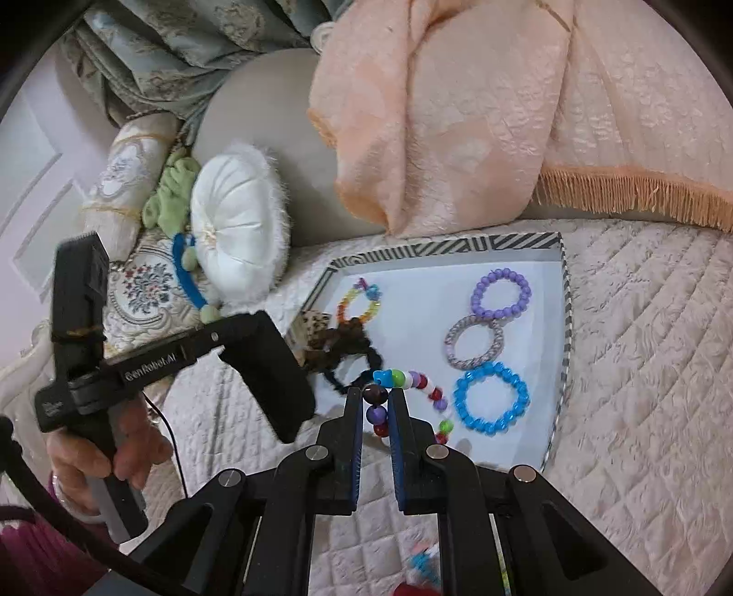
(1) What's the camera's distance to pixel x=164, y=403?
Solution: Estimated at 24.0 inches.
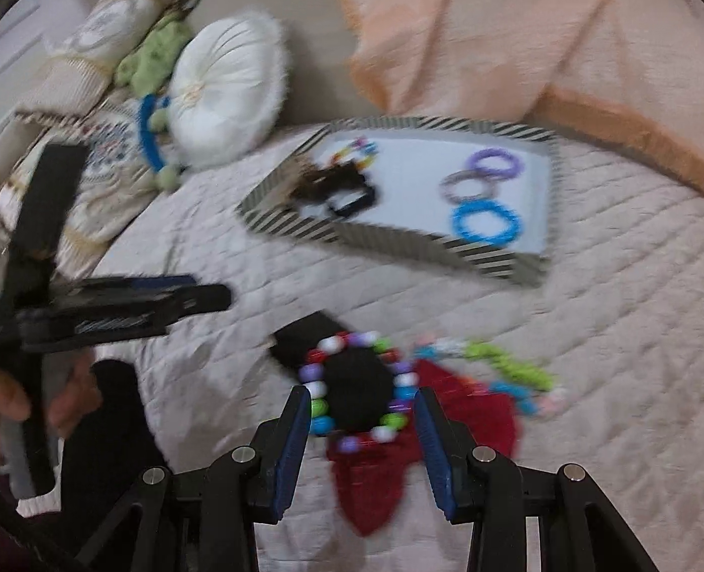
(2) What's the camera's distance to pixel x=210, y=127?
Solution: Estimated at 20.4 inches.
